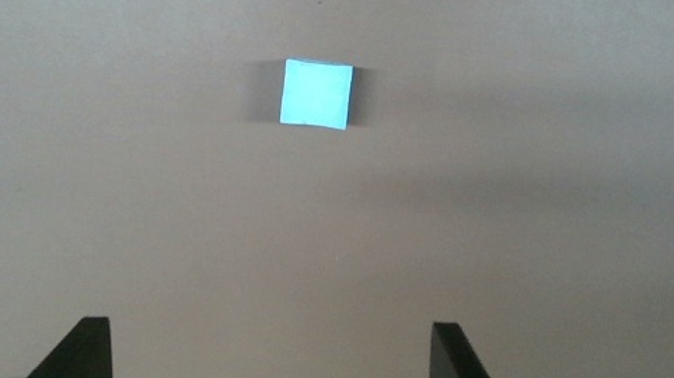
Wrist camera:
(1) Given the gripper's current pointing direction, how far ahead of the fingertips is the blue block?
A. 662 millimetres
B. 175 millimetres
C. 341 millimetres
D. 1286 millimetres
Solution: C.
(2) need to line the fingers up with the blue block, which way, left or right?
A. right
B. left
Solution: A.
(3) Where is the blue block vertically relative to where my hand is pointing, in the wrist camera image?
A. up: 89 millimetres
B. down: 89 millimetres
Solution: A.
